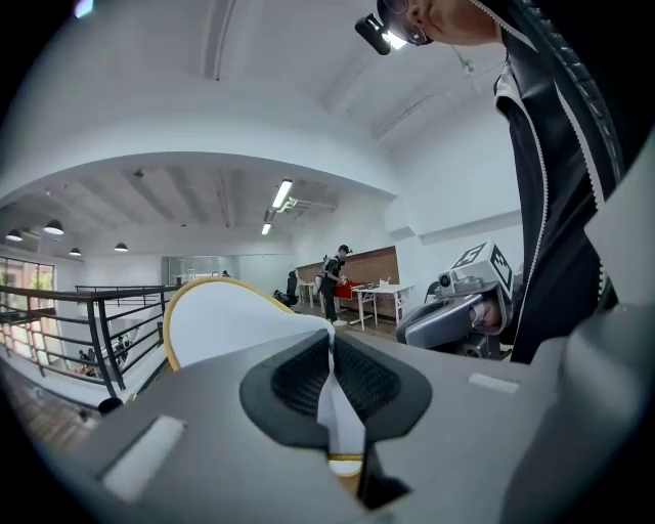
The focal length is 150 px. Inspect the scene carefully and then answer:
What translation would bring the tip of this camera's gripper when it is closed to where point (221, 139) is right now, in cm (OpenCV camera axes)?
(-99.5, -112.7, 92.7)

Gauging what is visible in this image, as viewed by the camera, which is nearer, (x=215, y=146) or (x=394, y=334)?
(x=215, y=146)

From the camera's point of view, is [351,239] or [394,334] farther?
[351,239]

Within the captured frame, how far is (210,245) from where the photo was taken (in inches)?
195.12

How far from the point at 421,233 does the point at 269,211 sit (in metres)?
3.548

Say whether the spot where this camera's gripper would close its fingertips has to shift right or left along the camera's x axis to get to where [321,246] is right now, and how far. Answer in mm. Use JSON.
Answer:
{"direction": "left", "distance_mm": 234}

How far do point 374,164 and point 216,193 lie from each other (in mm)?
4050

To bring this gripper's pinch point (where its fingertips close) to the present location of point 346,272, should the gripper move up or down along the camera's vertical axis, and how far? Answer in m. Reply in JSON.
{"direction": "down", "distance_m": 0.362}

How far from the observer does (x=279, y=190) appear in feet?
9.927

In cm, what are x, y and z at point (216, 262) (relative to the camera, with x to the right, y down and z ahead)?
(-438.5, 23.6, 521.9)

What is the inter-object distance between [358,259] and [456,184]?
241.4cm

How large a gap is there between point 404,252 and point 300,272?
4.267 metres

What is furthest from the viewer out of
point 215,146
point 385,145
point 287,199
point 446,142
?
point 287,199

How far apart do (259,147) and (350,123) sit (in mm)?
1563

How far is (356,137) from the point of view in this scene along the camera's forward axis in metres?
1.929

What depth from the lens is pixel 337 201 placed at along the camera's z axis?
3.983 meters

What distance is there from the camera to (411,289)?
221.5cm

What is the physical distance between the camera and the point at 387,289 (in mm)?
2166

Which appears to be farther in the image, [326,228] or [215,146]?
[326,228]

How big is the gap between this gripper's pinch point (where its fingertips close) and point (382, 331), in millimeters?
2685

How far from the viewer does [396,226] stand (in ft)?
7.348

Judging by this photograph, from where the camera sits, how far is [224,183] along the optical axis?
3074mm

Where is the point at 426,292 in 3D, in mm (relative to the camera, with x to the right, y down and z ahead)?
(1429, 528, 2028)

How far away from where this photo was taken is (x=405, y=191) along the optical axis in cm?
219.6

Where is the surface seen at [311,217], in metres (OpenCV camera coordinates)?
(-0.598, -1.327, 5.116)

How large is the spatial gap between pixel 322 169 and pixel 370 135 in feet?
4.665

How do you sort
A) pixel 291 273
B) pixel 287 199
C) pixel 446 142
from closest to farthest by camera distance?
1. pixel 446 142
2. pixel 287 199
3. pixel 291 273
